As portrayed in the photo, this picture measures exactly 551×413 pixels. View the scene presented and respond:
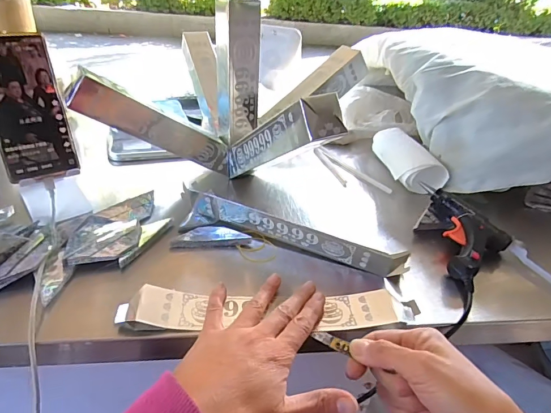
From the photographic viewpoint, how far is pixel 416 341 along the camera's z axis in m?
0.31

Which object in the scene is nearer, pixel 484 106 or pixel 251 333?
pixel 251 333

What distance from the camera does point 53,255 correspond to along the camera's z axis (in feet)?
1.23

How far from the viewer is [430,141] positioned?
58.3 cm

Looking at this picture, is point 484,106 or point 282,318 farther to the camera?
point 484,106

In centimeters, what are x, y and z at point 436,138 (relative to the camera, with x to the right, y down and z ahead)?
(23.7, -10.0, 57.5)

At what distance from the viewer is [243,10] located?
43.3 cm

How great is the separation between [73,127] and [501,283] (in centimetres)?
70.5

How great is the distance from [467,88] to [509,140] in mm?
97

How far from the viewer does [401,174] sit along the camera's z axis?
55.4 cm

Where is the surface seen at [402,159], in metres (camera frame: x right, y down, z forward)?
(0.184, -0.068, 0.565)

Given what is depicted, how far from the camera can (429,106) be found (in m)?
0.58

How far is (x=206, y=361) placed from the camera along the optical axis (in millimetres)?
270

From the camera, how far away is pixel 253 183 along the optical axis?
548mm

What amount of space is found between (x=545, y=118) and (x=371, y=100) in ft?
0.99

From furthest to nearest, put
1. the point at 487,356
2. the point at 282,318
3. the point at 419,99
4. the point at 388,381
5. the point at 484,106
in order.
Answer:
the point at 487,356, the point at 419,99, the point at 484,106, the point at 282,318, the point at 388,381

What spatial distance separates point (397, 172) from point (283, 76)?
1.250 ft

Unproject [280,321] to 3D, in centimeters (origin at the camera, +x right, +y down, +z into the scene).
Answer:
(0.3, 9.8, 32.6)

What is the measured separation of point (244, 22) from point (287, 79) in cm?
39.2

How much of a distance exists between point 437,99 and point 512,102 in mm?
93

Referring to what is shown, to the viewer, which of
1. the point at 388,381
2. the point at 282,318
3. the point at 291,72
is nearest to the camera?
the point at 388,381

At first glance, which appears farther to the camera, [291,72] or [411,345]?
[291,72]

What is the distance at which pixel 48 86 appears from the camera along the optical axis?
0.41 metres
